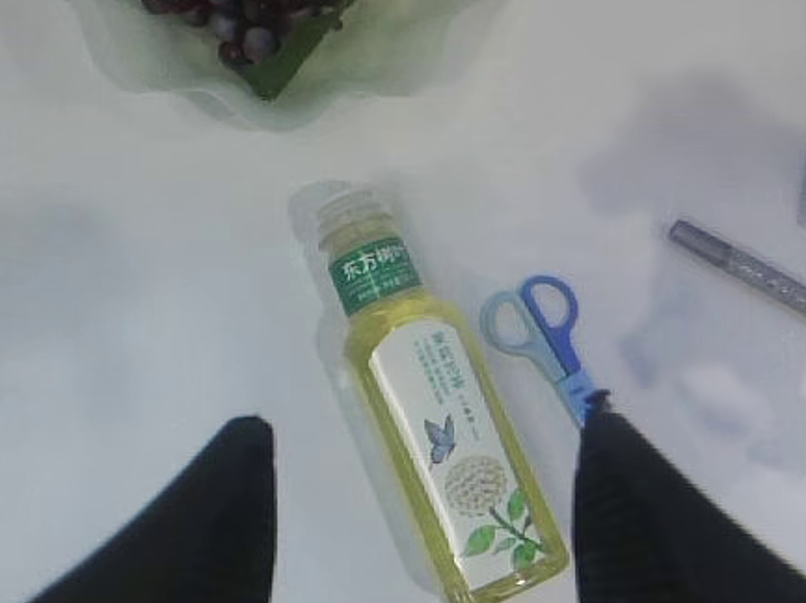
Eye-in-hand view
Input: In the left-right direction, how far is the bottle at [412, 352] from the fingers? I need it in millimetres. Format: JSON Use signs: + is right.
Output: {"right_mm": -3}
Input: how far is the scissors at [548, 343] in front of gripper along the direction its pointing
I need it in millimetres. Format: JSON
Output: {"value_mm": 334}
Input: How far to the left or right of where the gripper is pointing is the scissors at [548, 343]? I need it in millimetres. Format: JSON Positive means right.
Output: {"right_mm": 69}
